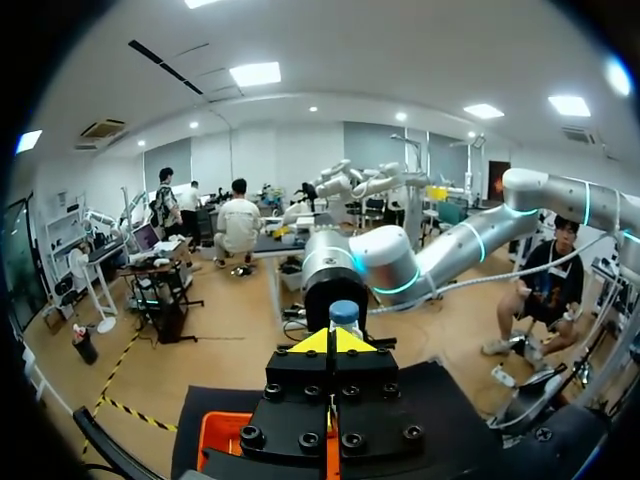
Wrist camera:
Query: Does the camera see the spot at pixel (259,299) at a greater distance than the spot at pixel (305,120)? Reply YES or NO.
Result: NO
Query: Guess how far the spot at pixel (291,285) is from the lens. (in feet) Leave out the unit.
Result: 7.4
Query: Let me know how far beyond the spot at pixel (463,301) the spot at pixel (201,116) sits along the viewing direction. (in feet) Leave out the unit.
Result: 2.4
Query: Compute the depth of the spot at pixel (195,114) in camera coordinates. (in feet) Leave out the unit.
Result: 8.1
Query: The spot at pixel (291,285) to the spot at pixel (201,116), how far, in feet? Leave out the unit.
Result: 10.9
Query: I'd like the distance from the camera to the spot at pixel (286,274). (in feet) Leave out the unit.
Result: 7.2
